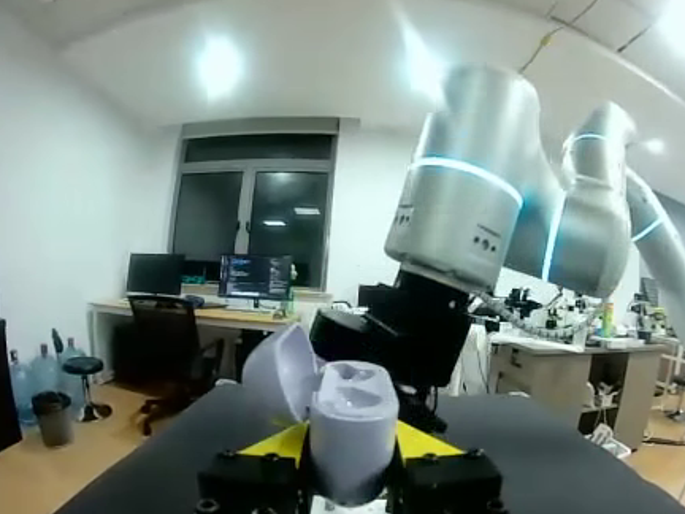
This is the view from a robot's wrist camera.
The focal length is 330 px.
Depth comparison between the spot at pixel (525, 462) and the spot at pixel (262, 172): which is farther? the spot at pixel (262, 172)
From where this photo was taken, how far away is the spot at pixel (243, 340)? 218 centimeters
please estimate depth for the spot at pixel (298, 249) 297 centimeters
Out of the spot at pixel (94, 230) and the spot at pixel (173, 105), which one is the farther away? the spot at pixel (173, 105)
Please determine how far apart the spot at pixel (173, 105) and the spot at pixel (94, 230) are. 129 centimeters
